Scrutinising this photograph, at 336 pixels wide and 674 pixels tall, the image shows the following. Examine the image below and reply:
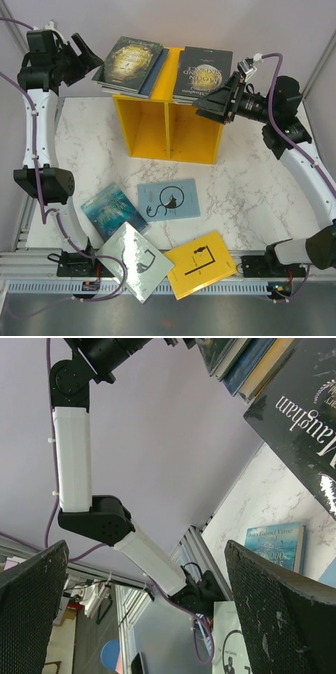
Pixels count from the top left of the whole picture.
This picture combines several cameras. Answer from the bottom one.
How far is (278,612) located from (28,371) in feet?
2.409

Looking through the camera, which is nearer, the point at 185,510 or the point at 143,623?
the point at 185,510

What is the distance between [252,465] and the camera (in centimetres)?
78.6

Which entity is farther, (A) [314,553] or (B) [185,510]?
(B) [185,510]

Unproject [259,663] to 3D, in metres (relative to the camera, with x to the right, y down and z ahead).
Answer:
(0.034, 0.060, 0.105)

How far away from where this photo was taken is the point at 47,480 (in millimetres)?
766

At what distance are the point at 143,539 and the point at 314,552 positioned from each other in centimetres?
32.6

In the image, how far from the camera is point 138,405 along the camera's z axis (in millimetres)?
731

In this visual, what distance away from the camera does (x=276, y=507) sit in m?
0.658

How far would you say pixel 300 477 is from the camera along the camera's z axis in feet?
0.407

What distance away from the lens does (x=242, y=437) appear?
84.9cm

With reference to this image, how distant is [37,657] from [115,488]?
0.748 metres

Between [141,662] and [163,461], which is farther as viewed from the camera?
[141,662]

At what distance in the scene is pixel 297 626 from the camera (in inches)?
3.05

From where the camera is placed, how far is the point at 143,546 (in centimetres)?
54.7

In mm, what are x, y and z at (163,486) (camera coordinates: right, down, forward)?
(-13, -63, 868)

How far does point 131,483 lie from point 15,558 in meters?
0.451
